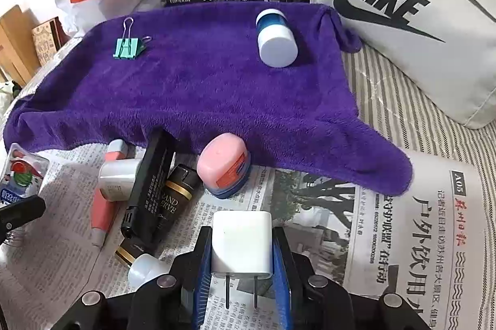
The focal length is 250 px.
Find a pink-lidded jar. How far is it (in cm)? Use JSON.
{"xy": [222, 166], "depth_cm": 13.9}
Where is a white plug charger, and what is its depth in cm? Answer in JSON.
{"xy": [241, 244], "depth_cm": 10.2}
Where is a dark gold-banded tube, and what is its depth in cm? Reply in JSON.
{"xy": [172, 203], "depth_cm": 15.3}
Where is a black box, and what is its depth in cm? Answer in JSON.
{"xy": [147, 190], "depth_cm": 13.9}
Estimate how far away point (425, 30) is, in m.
0.156
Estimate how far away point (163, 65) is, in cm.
24.7
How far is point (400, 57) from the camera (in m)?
0.204
